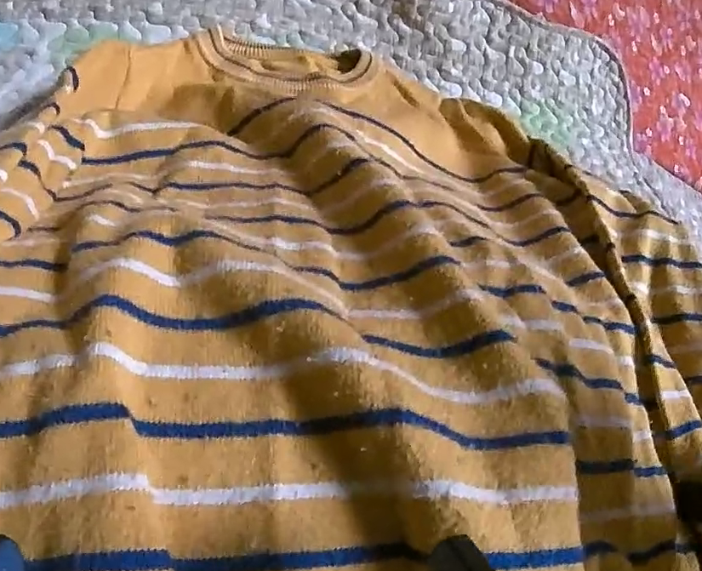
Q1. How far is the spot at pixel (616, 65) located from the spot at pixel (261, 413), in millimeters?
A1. around 577 mm

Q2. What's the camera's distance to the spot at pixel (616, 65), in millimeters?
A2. around 508 mm

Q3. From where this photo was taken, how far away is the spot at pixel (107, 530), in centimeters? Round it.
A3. around 11 cm

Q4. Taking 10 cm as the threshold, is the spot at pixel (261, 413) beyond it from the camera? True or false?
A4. true

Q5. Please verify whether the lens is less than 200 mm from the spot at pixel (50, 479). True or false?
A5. true

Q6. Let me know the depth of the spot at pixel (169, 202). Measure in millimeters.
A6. around 234 mm

